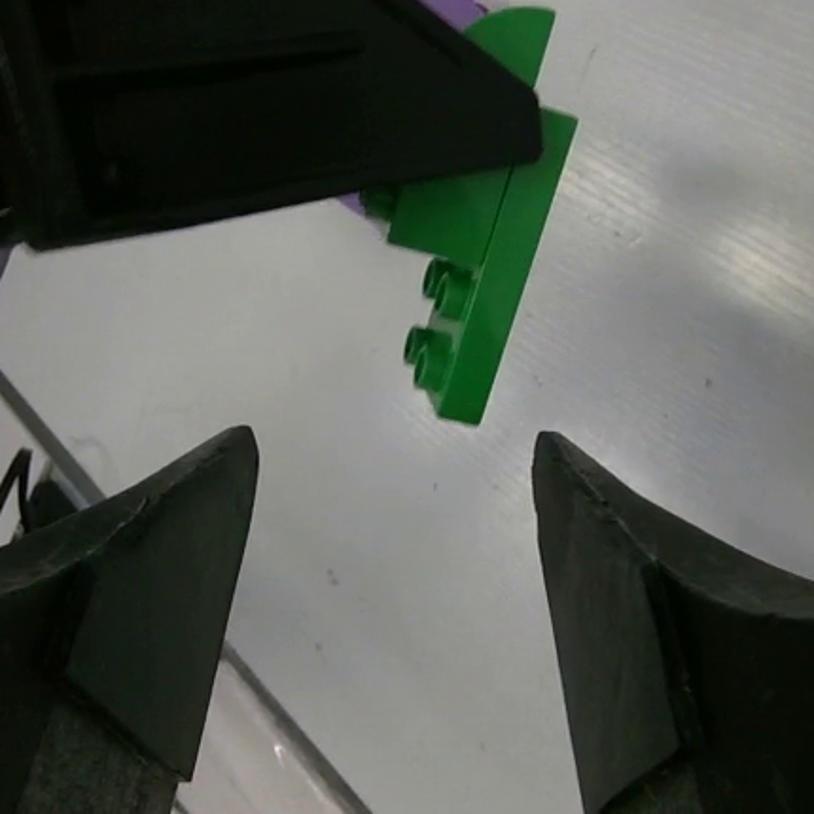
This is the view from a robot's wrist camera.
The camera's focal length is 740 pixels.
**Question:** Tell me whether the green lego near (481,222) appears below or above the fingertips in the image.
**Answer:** In the image, the green lego near (481,222) is above the fingertips.

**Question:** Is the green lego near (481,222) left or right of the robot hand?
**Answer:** Relative to the gripper, the green lego near (481,222) is on the right.

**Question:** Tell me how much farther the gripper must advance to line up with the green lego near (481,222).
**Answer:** The approach depth from the fingertips to the green lego near (481,222) is about 2.6 centimeters.

